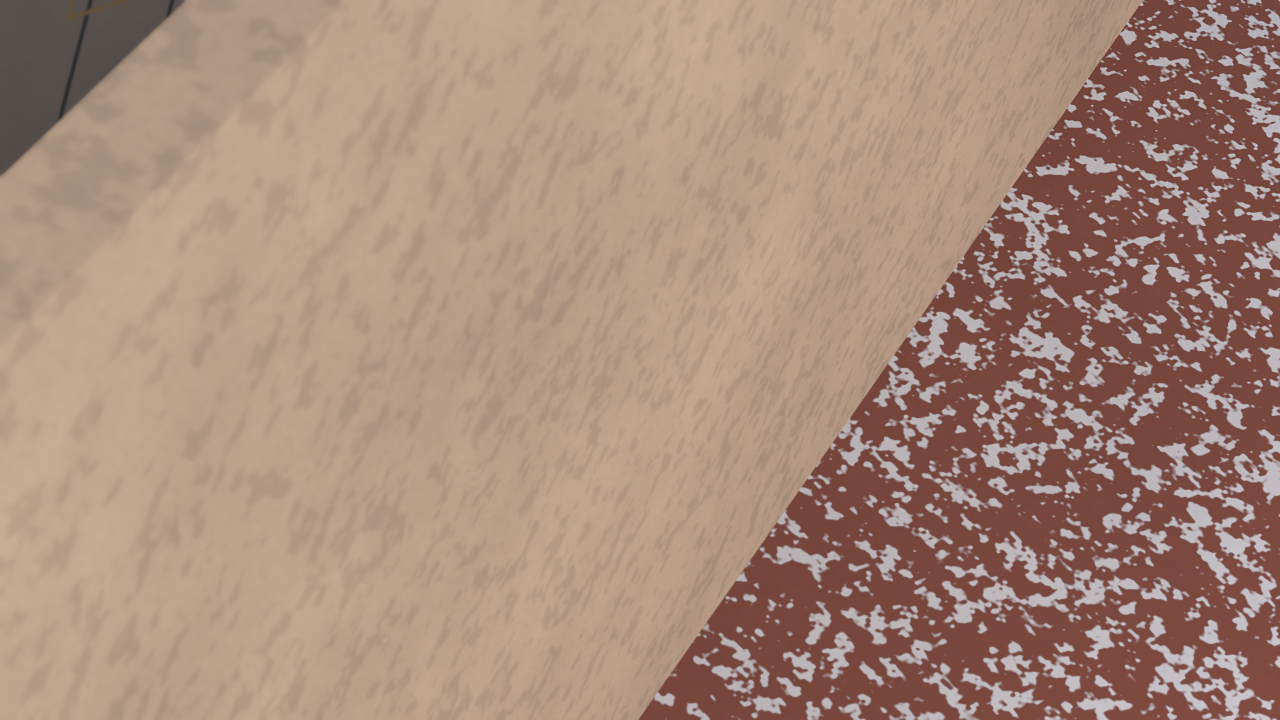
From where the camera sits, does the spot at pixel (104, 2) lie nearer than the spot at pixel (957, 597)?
yes
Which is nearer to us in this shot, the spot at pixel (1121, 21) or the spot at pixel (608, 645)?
the spot at pixel (608, 645)
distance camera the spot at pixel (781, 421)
53.5 centimeters
